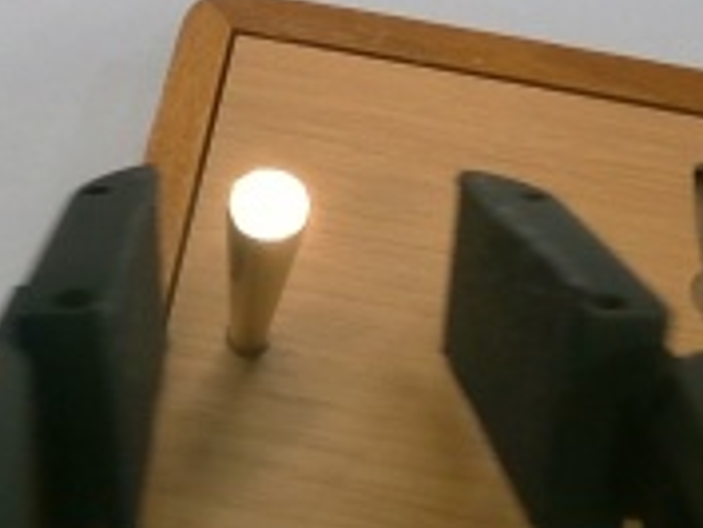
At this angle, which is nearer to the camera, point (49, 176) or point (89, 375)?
point (89, 375)

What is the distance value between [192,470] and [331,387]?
0.020m

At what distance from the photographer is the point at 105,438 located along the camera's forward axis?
0.075 metres

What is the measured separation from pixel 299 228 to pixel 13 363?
1.07 inches

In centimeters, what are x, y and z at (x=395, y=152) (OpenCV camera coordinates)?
(0.6, -1.7, 13.5)

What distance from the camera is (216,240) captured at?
119 mm

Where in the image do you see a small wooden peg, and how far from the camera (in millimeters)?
(264, 264), 78 millimeters

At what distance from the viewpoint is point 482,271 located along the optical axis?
98mm

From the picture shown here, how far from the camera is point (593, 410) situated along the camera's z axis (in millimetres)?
79

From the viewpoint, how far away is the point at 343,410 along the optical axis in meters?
0.106

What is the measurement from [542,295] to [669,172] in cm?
6.7

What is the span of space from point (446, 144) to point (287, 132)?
2.5 cm

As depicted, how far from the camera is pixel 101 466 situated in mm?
75

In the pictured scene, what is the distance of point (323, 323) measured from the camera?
0.368ft

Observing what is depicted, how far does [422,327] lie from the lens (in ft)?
0.374

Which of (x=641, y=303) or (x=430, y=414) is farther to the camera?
(x=430, y=414)

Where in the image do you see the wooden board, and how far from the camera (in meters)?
(422, 482), 0.104 meters

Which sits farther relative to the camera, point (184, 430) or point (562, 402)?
point (184, 430)

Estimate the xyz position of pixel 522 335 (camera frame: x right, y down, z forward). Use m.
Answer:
(0.016, 0.007, 0.088)
